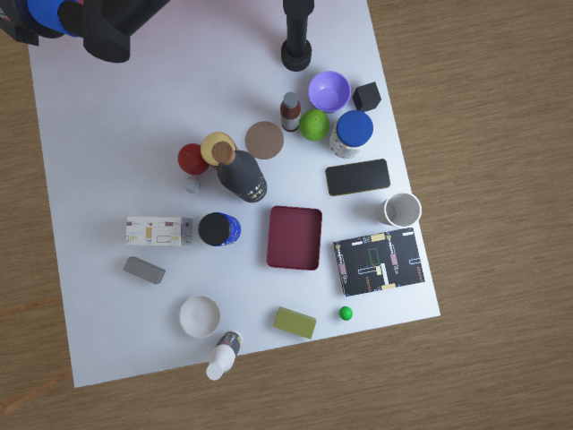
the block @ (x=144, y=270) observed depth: 25.8 inches
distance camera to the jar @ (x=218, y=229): 22.5 inches
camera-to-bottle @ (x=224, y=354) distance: 21.5 inches
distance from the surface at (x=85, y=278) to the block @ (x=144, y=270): 6.4 inches
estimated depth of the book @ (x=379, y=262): 25.4 inches
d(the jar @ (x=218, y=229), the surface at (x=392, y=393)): 55.8 inches
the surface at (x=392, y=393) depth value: 56.2 inches
